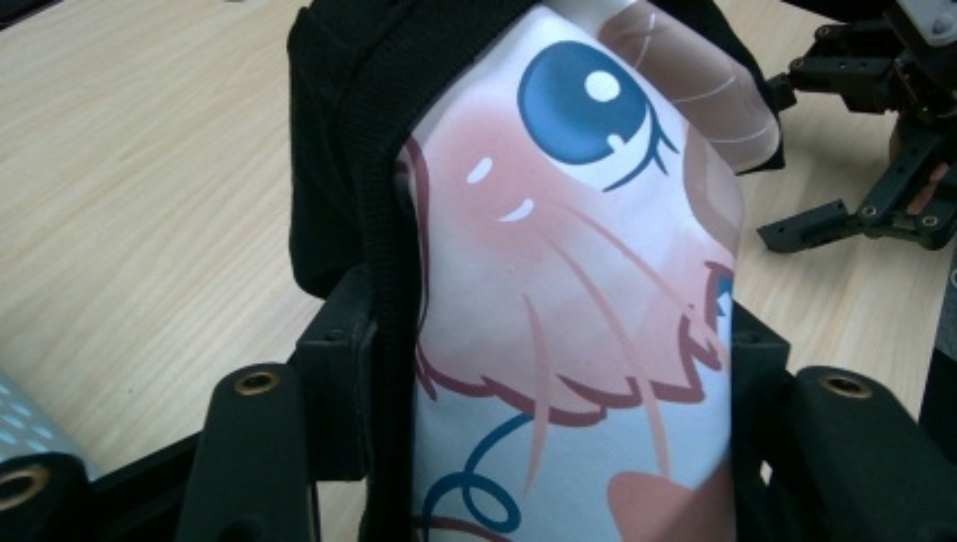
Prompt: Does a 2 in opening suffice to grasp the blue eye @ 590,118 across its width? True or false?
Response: true

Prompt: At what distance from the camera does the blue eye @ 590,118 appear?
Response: 6.2 cm

